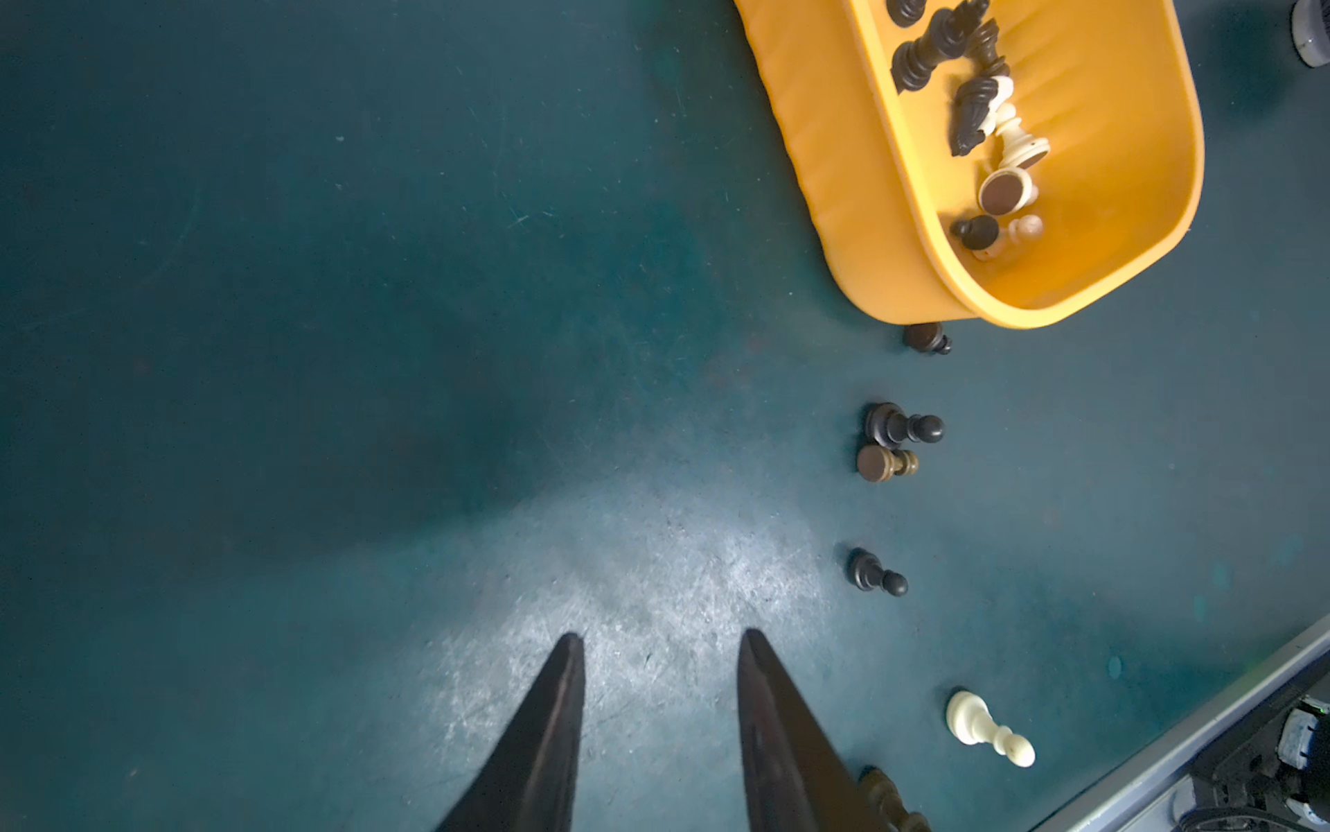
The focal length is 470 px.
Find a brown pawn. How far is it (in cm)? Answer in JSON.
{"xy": [884, 463], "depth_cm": 20.0}
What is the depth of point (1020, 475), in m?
0.246
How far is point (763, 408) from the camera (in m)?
0.198
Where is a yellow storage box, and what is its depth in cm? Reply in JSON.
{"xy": [1105, 93], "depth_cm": 20.9}
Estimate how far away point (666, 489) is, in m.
0.184
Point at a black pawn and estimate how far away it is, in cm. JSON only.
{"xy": [870, 576], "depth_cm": 20.3}
